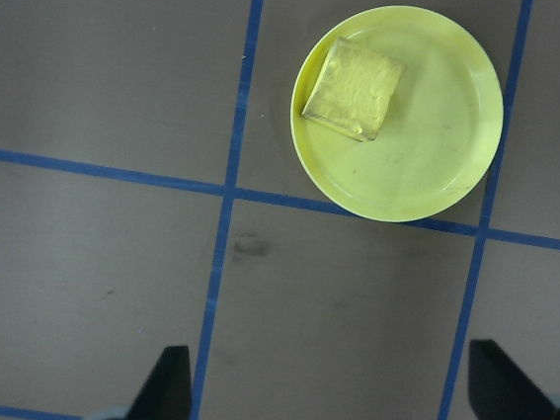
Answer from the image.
Query: check: width of the yellow plate at pixel (435, 145) < 10 cm? Write 1 for yes and 0 for no.
Result: 0
Query: Give the depth of the yellow plate at pixel (435, 145) relative to the camera. Give it in centimeters. Just the number.
Result: 41.0
